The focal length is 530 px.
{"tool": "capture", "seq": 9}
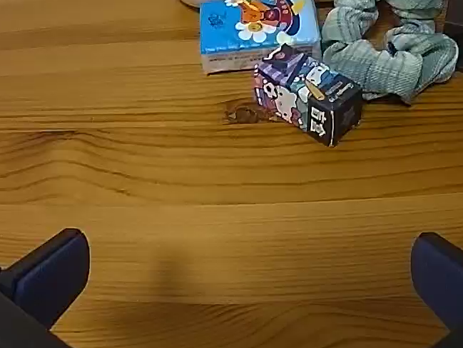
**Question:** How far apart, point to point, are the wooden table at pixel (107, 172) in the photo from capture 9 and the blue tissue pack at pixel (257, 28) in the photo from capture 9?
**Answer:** About 4 in apart.

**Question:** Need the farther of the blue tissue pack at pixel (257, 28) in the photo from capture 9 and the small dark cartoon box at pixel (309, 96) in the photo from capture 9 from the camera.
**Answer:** Looks like the blue tissue pack.

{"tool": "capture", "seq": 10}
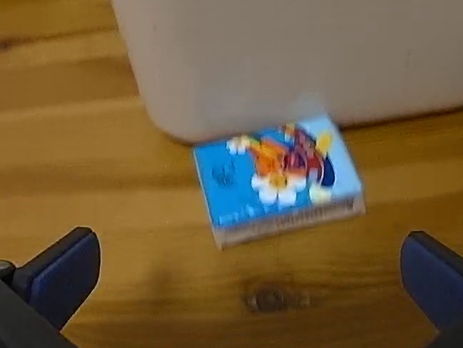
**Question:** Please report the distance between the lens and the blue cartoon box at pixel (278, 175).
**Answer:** Approximately 9 in.

